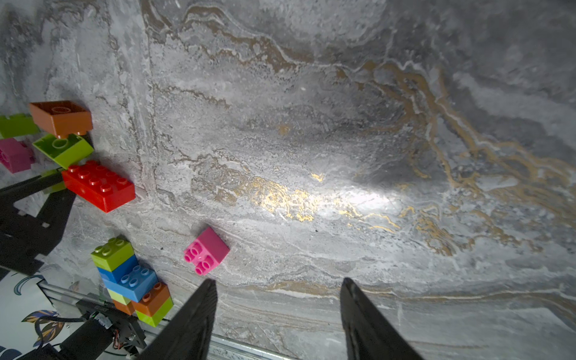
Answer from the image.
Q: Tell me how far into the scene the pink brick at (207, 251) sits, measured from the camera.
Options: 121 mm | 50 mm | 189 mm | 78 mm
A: 189 mm
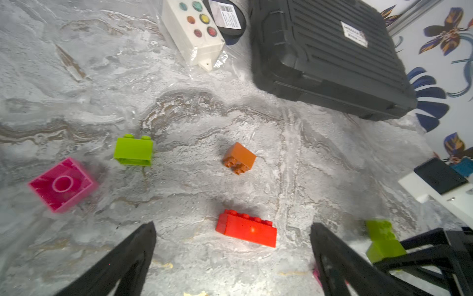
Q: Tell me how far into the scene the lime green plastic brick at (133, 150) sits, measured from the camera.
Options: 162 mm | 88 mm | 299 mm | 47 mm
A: 162 mm
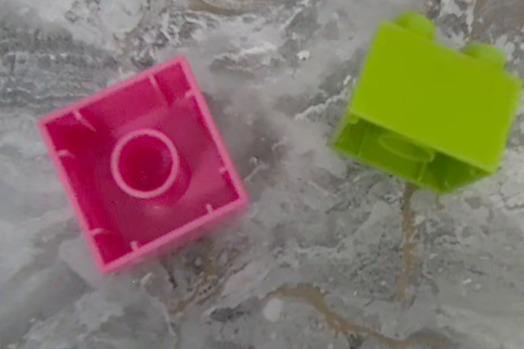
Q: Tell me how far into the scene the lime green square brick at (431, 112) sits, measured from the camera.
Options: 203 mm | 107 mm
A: 107 mm
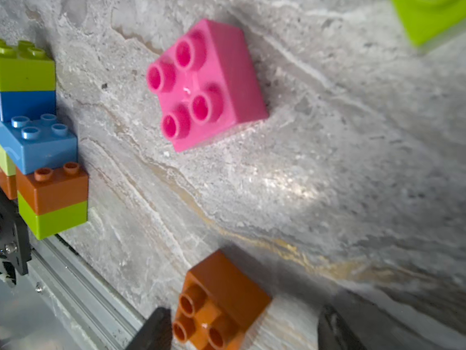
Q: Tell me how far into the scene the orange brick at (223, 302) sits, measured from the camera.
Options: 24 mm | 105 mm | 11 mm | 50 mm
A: 105 mm
